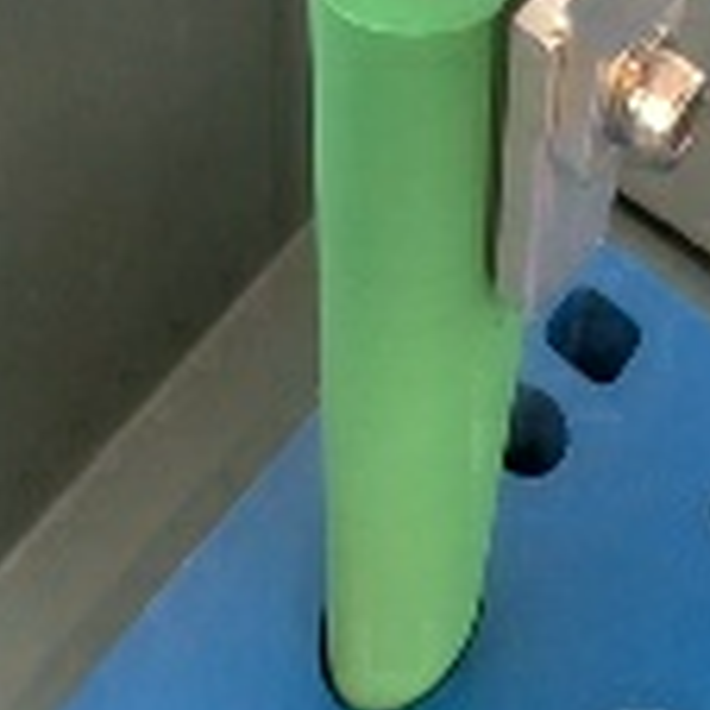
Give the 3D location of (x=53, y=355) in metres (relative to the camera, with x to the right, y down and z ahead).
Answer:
(-0.086, 0.000, 0.284)

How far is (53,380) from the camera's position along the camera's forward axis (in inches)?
11.24

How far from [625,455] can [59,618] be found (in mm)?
158

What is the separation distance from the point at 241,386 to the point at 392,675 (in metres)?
0.130

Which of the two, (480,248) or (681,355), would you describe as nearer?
(480,248)

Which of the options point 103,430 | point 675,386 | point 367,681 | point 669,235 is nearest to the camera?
point 367,681

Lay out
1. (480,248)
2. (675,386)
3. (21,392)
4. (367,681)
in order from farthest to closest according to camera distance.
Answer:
1. (21,392)
2. (675,386)
3. (367,681)
4. (480,248)

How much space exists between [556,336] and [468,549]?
4.25 inches

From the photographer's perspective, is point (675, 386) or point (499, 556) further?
point (675, 386)

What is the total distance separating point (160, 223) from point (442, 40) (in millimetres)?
207

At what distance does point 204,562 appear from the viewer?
23.1 centimetres

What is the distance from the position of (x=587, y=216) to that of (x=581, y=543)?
0.116 metres

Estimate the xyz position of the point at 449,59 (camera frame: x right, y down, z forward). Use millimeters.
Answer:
(11, -25, 109)

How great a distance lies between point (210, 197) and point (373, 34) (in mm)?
213

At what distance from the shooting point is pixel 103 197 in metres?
0.285

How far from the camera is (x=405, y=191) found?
120 mm

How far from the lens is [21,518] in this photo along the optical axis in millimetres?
287

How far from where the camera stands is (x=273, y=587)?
0.228 metres

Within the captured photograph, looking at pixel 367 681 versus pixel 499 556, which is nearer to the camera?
pixel 367 681

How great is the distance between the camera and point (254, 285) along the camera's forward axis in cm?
33.9

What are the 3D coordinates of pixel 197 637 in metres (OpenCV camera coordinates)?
(-0.035, 0.048, 0.221)

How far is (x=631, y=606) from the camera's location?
22.6 centimetres

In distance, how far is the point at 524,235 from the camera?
121 mm
